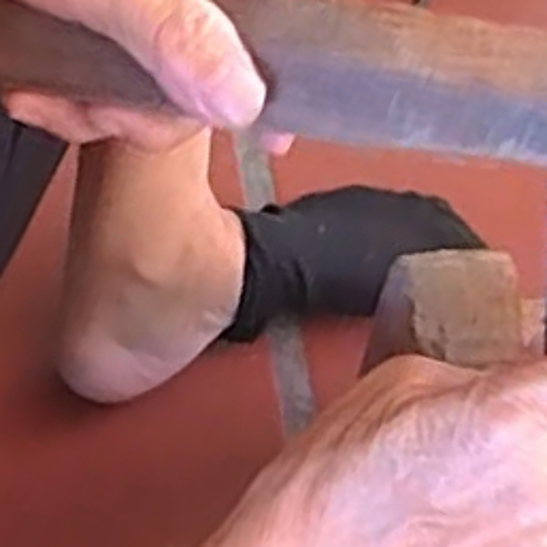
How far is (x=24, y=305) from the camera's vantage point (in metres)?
0.629

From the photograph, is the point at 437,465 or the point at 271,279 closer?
the point at 437,465

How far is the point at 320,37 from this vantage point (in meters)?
0.313

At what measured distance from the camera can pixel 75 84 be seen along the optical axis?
338 mm

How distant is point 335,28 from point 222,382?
33.7 centimetres

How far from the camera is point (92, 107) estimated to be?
1.143 ft

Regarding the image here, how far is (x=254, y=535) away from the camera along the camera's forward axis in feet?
1.003

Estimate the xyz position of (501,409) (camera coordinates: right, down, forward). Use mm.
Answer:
(57, 34, 298)

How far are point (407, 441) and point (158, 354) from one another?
0.296m

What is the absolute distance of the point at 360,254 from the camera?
59.7 centimetres

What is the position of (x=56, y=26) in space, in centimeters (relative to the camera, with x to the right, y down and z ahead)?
(-6.0, -6.8, 33.2)

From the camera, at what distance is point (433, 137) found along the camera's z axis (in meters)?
0.303

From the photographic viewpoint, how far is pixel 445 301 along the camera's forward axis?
0.410 m

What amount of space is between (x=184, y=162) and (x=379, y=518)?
0.922 feet

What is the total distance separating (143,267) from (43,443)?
116 millimetres

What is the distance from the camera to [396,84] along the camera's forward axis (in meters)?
0.302

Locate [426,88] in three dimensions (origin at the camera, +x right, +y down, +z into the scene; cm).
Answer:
(3.9, -4.7, 30.0)

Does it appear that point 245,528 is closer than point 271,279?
Yes

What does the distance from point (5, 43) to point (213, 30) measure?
2.67 inches

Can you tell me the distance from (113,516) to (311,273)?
0.503ft
